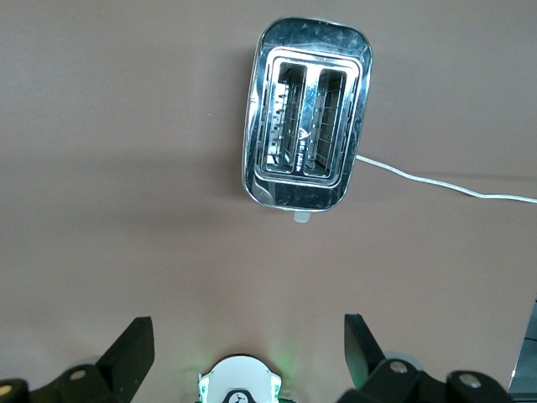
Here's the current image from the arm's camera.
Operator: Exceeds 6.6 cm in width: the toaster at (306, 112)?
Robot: yes
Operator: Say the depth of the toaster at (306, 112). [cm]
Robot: Roughly 42.0 cm.
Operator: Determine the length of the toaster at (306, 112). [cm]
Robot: That's around 24.2 cm.
